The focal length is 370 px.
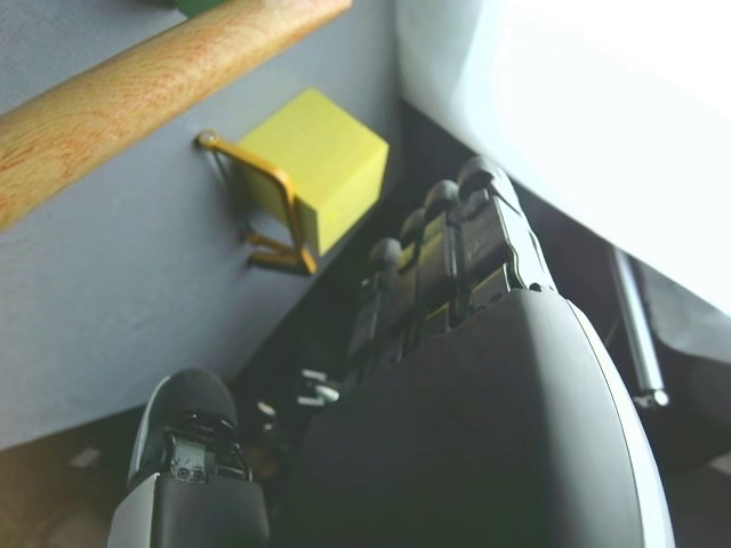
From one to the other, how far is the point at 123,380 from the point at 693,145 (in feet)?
2.13

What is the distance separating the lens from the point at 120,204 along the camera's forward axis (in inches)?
11.18

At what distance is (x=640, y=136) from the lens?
38.5cm

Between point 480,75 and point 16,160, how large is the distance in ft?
1.52

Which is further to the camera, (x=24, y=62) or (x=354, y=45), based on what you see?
(x=354, y=45)

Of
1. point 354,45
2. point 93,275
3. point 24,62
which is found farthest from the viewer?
point 354,45

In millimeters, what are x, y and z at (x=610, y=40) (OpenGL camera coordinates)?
(201, 230, -340)

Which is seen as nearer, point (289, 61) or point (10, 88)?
point (10, 88)

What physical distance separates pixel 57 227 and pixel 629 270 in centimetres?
61.7

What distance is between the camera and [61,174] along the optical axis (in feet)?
0.43

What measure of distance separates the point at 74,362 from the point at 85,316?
0.187 ft

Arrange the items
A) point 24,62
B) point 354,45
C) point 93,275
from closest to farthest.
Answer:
point 24,62 < point 93,275 < point 354,45

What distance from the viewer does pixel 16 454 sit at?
34.5 centimetres

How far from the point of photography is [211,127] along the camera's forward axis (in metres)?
0.31

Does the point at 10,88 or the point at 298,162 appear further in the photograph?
the point at 298,162

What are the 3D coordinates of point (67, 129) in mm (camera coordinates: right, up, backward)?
(-115, 58, -131)

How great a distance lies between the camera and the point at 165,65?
0.496 feet

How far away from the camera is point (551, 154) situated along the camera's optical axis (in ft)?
1.55

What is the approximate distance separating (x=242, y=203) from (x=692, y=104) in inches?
17.58

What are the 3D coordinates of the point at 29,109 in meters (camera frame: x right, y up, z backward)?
(-0.128, 0.065, -0.129)

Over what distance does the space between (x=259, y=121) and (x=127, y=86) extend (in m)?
0.22

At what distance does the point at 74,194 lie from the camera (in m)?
0.25

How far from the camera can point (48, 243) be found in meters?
0.25
